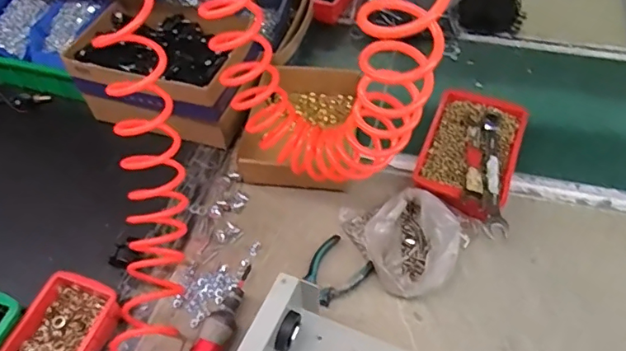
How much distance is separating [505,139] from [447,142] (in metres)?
0.086

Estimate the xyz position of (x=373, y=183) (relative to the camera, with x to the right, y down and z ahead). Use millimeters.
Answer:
(95, 12, 811)

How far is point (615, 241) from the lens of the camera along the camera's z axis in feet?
2.348

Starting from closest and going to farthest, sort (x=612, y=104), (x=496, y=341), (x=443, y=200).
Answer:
(x=496, y=341)
(x=443, y=200)
(x=612, y=104)

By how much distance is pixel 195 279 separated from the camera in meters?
0.728

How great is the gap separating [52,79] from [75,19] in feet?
0.378

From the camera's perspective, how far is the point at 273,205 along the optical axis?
78.5 cm

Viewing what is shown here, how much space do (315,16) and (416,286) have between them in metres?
0.581

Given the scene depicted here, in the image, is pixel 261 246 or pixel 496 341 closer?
pixel 496 341

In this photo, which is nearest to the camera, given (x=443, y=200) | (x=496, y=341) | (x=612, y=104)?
(x=496, y=341)

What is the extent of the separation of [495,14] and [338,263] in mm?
619

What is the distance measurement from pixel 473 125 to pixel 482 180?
0.356 feet

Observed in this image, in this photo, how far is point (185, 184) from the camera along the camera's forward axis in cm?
82.0

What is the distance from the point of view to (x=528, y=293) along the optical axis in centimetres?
69.3

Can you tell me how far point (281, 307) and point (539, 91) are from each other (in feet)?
2.079

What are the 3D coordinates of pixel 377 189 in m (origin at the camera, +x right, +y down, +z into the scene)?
(0.100, 0.023, 0.801)

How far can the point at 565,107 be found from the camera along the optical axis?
897 millimetres

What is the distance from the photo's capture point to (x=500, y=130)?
0.772 metres

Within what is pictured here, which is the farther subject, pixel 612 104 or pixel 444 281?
pixel 612 104

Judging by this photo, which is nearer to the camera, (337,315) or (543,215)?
(337,315)

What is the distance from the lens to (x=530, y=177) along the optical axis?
0.797 meters

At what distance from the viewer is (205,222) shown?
2.537ft

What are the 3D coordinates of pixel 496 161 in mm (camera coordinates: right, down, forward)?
(263, -19, 738)
